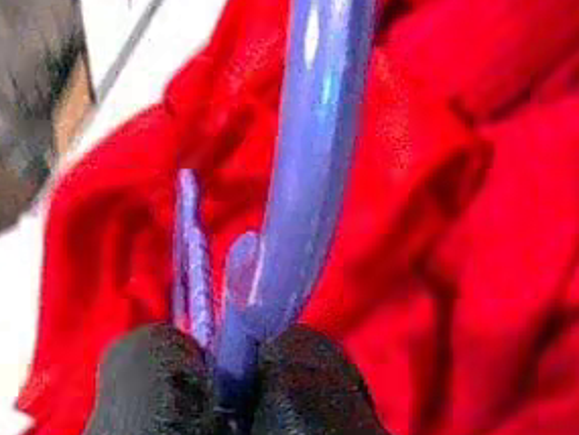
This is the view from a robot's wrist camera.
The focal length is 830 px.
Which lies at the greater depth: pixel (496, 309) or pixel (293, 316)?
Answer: pixel (496, 309)
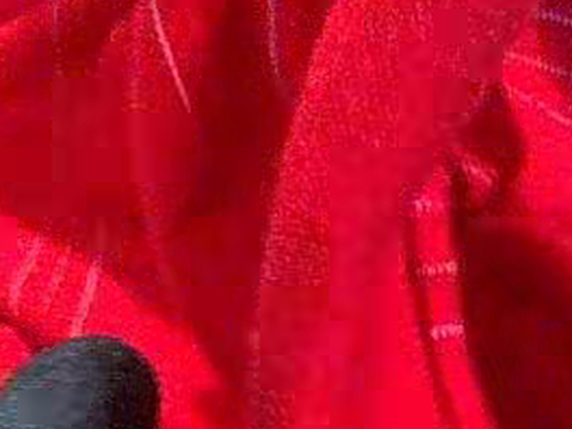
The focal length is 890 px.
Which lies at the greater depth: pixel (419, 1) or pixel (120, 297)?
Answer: pixel (120, 297)
